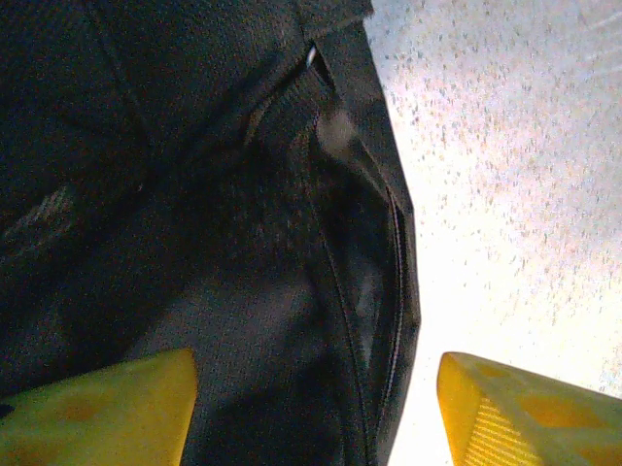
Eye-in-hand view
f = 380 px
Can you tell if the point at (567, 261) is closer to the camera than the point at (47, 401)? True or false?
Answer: False.
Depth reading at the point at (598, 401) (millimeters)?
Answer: 66 mm.
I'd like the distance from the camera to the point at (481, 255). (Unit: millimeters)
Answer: 234 mm.
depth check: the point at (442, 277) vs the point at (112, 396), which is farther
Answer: The point at (442, 277).
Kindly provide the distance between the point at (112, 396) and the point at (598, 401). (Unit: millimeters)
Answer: 88 mm.
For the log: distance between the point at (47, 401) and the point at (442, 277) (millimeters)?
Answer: 193 mm.
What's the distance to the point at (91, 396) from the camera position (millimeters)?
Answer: 71 mm.
